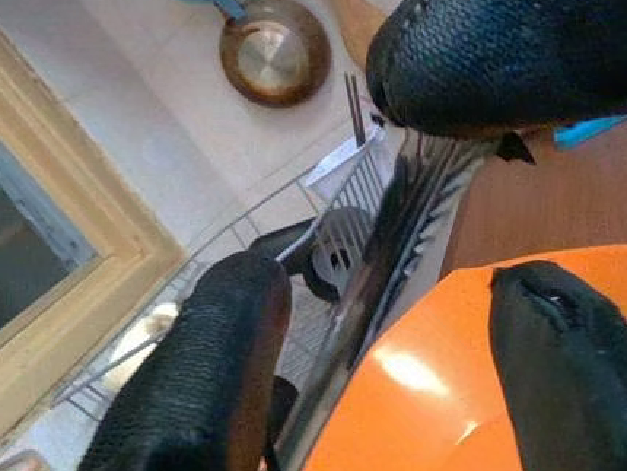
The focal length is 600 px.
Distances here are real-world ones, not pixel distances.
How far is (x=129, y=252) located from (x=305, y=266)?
12.07 inches

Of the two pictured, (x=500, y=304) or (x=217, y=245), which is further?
(x=217, y=245)

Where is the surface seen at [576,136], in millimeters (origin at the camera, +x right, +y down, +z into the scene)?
(256, -96, 562)

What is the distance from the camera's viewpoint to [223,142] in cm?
84.0

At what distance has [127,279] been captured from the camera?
2.236ft

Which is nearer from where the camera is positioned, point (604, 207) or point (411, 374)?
point (411, 374)

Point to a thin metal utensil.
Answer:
(355, 110)

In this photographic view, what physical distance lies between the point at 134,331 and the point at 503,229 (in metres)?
0.33

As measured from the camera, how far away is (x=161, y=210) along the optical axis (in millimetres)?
762

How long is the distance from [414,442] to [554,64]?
254 mm

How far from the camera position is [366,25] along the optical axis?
2.159 feet

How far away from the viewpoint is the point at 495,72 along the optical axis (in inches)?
2.90

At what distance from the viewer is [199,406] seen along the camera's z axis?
0.202 ft

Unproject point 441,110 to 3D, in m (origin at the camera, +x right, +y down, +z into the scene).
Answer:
(0.017, -0.017, 0.078)

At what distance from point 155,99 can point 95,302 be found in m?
0.32

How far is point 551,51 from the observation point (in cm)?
7.1

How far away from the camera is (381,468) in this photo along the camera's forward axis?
0.28 meters

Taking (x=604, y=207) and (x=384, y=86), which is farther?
(x=604, y=207)
